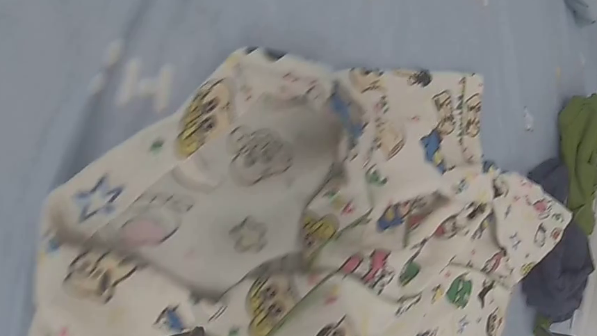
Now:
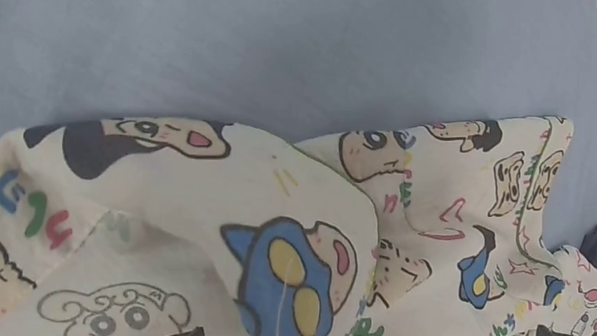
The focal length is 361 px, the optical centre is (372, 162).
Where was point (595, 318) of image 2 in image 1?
[552, 229]
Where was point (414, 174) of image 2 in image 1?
[387, 91]
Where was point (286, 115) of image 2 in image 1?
[326, 61]
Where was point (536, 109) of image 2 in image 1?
[454, 68]
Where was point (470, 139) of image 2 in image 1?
[413, 77]
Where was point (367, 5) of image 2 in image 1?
[352, 14]
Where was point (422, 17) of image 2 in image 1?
[377, 19]
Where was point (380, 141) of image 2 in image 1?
[368, 71]
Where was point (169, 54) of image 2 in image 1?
[281, 33]
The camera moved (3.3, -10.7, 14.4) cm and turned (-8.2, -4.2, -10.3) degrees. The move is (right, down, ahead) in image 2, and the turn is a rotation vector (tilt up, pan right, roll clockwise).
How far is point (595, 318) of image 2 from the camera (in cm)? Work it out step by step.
Same point in image 1: (552, 229)
Lens distortion: too large to triangulate
Depth ≈ 37.5 cm
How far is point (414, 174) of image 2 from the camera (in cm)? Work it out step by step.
Same point in image 1: (387, 91)
Lens distortion: small
With the camera's turn undone = (387, 91) rotated by (8.2, 4.2, 10.3) degrees = (433, 41)
Parallax in y = 41 − 174 = -133 px
Pixels from centre = 41 − 162 = -121 px
Depth = (focal length × move down − pixels from centre × move ahead) ÷ parallax = (361 × (-10.7) − (-121) × 14.4) ÷ (-133) = (-3862.7 − (-1742.4)) ÷ (-133) = -2120.3 ÷ (-133) = 15.9 cm
